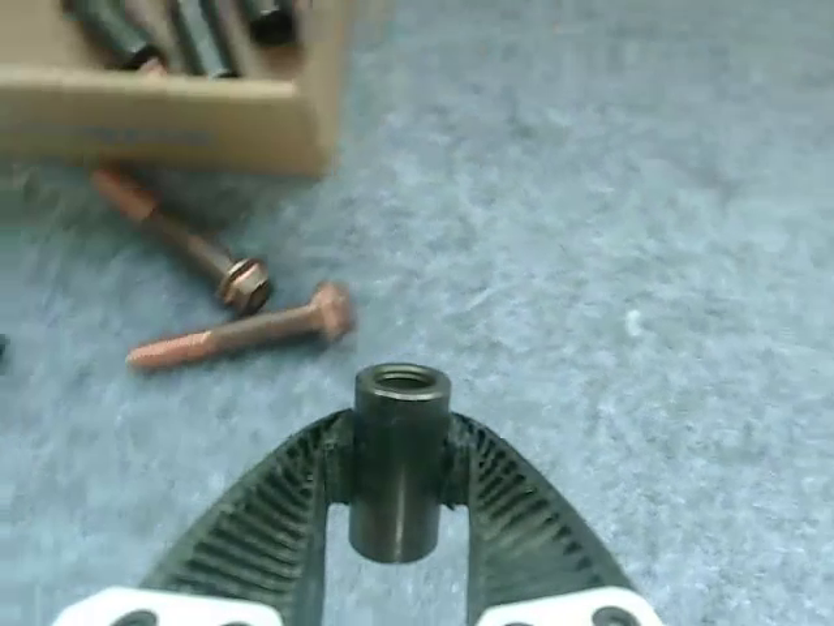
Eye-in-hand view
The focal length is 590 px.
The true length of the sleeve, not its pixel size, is 3.7 centimeters.
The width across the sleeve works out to 1.6 centimeters.
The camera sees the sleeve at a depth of 10.7 centimeters.
